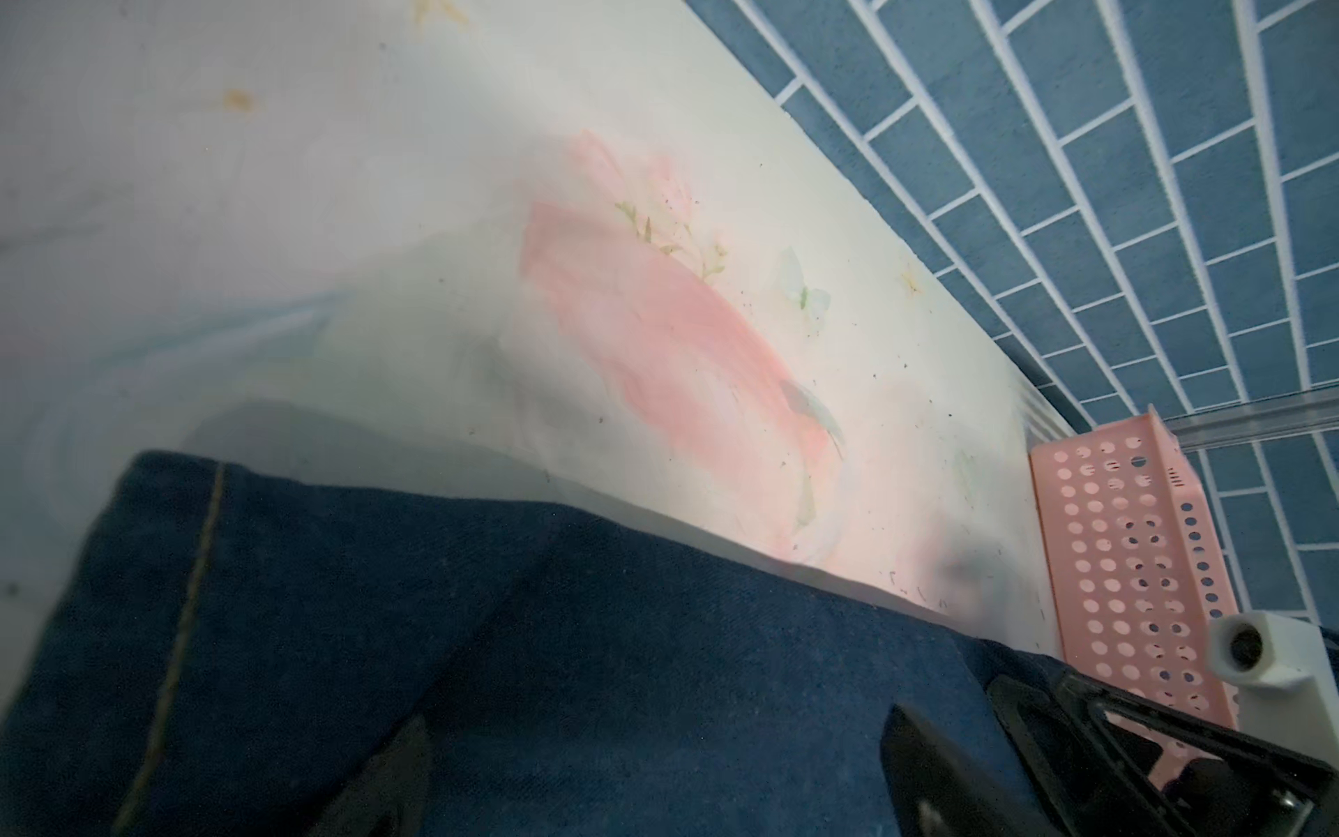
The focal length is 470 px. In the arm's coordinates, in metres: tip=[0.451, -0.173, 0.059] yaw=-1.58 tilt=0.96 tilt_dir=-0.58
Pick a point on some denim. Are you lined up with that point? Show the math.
Denim: at (580, 653)
Where the gripper would land if it went straight down: (563, 700)
Error right in the image ≈ 0.005 m
Error up in the image ≈ 0.010 m
Image right, in the arm's axes = (cos(yaw), sin(yaw)) = (cos(-1.58), sin(-1.58)) = (-0.009, -1.000)
Image up, in the arm's axes = (-sin(yaw), cos(yaw)) = (1.000, -0.009)
Move = error right × image right + error up × image up = 0.005 × (-0.009, -1.000) + 0.010 × (1.000, -0.009) = (0.010, -0.005) m
Goal = tip + move = (0.451, -0.173) + (0.010, -0.005) = (0.461, -0.178) m
Length of the move = √(0.010² + (-0.005)²) = 0.011 m
Lined up (within 0.02 m)? 0.011 < 0.02, so yes
